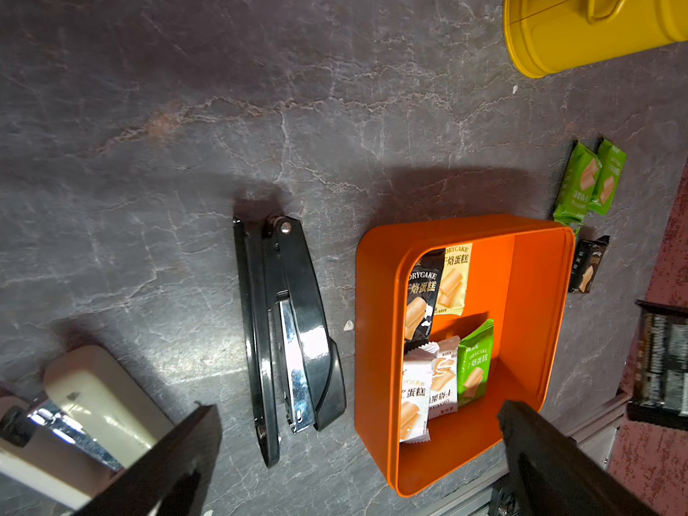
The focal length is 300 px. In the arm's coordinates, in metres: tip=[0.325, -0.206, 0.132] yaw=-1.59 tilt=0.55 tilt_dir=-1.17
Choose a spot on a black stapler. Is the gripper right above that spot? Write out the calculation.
Black stapler: at (284, 319)
Spot straight below the gripper: (283, 304)
Gap right in the picture: about 0.000 m
Gap up in the picture: about -0.010 m
Picture right, in the arm's axes = (cos(yaw), sin(yaw)) = (cos(-1.59), sin(-1.59)) = (-0.019, -1.000)
Picture up, in the arm's axes = (-sin(yaw), cos(yaw)) = (1.000, -0.019)
Move = gap right * picture right + gap up * picture up = 0.000 * (-0.019, -1.000) + (-0.010) * (1.000, -0.019) = (-0.010, 0.000) m
Goal = tip + move = (0.325, -0.206) + (-0.010, 0.000) = (0.315, -0.206) m
Distance to move = sqrt((-0.010)^2 + 0.000^2) = 0.010 m
Lined up (within 0.02 m)? 0.010 < 0.02, so yes
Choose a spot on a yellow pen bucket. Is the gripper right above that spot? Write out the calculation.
Yellow pen bucket: at (568, 27)
Spot straight below the gripper: (283, 304)
Gap right in the picture: about 0.202 m
Gap up in the picture: about 0.160 m
Picture right, in the arm's axes = (cos(yaw), sin(yaw)) = (cos(-1.59), sin(-1.59)) = (-0.019, -1.000)
Picture up, in the arm's axes = (-sin(yaw), cos(yaw)) = (1.000, -0.019)
Move = gap right * picture right + gap up * picture up = 0.202 * (-0.019, -1.000) + 0.160 * (1.000, -0.019) = (0.156, -0.205) m
Goal = tip + move = (0.325, -0.206) + (0.156, -0.205) = (0.481, -0.411) m
Distance to move = sqrt(0.156^2 + (-0.205)^2) = 0.258 m
Lined up (within 0.02 m)? 0.258 >= 0.02, so no
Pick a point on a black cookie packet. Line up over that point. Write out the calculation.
Black cookie packet: at (588, 249)
Spot straight below the gripper: (283, 304)
Gap right in the picture: about 0.370 m
Gap up in the picture: about -0.018 m (as if seen from straight overhead; perspective puts the point's pixel above the landing spot)
Picture right, in the arm's axes = (cos(yaw), sin(yaw)) = (cos(-1.59), sin(-1.59)) = (-0.019, -1.000)
Picture up, in the arm's axes = (-sin(yaw), cos(yaw)) = (1.000, -0.019)
Move = gap right * picture right + gap up * picture up = 0.370 * (-0.019, -1.000) + (-0.018) * (1.000, -0.019) = (-0.025, -0.370) m
Goal = tip + move = (0.325, -0.206) + (-0.025, -0.370) = (0.300, -0.576) m
Distance to move = sqrt((-0.025)^2 + (-0.370)^2) = 0.371 m
Already lined up (within 0.02 m)? 0.371 >= 0.02, so no
